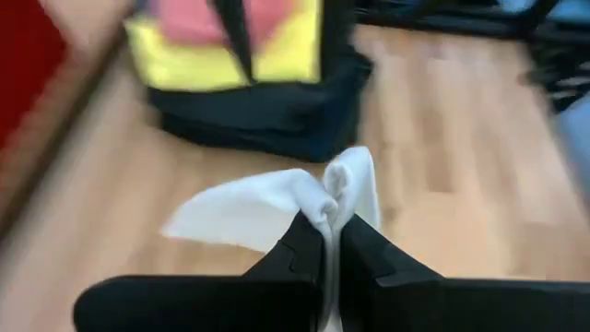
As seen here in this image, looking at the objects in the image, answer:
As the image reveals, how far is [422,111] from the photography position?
47.2cm

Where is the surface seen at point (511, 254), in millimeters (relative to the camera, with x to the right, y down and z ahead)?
(262, 104, 362)

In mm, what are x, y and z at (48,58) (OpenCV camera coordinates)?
(-362, -162, 429)

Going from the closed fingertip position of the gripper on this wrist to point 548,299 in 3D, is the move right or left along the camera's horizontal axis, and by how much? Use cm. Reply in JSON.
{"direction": "right", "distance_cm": 1.9}

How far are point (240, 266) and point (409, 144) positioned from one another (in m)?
0.291

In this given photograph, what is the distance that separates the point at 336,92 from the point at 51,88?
0.419m

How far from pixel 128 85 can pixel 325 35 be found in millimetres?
317

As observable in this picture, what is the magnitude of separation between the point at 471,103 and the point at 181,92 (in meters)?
0.446

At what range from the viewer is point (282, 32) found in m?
0.317

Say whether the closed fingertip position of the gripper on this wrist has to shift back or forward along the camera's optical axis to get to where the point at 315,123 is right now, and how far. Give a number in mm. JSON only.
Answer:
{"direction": "forward", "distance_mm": 254}

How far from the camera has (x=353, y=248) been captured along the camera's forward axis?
0.072m

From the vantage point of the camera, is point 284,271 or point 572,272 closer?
point 284,271

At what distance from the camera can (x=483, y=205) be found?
395mm

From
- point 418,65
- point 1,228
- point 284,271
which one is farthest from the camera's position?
point 418,65

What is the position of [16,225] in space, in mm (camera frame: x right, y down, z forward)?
(-324, 64, 340)

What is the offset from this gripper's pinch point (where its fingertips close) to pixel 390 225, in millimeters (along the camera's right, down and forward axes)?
(105, 50, 262)

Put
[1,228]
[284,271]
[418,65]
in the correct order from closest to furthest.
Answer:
[284,271], [1,228], [418,65]

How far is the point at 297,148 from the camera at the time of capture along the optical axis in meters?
0.365

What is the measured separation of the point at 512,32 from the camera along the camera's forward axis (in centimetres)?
57.0

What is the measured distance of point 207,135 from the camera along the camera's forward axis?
0.386 metres

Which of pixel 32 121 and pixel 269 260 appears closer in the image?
pixel 269 260

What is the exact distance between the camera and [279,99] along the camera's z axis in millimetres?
336

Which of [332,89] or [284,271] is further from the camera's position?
[332,89]

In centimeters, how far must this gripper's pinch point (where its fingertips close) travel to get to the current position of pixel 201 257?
26.9

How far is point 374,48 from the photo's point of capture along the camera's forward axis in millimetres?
541

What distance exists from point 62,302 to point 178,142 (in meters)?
0.220

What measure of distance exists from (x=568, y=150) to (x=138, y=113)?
647 mm
